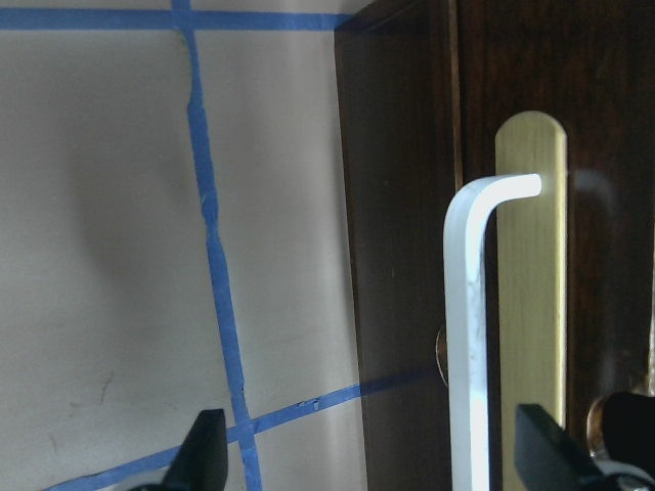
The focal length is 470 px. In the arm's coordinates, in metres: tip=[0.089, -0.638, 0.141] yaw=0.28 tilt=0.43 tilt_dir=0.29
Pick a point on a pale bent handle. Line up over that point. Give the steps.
Pale bent handle: at (473, 339)
Spot straight below the gripper: (253, 320)
Offset right in the picture ≈ 0.035 m
Offset up in the picture ≈ 0.026 m, ignoring height (the point only appears below the landing spot because of the viewpoint)
Picture right, in the arm's axes = (cos(yaw), sin(yaw)) = (cos(0.28), sin(0.28)) = (0.961, 0.276)
Picture up, in the arm's axes = (-sin(yaw), cos(yaw)) = (-0.276, 0.961)
Move = offset right × picture right + offset up × picture up = 0.035 × (0.961, 0.276) + 0.026 × (-0.276, 0.961) = (0.026, 0.035) m
Goal = tip + move = (0.089, -0.638) + (0.026, 0.035) = (0.115, -0.603) m
Distance to move = √(0.026² + 0.035²) = 0.044 m
Lined up already (within 0.02 m)? 0.044 ≥ 0.02, so no
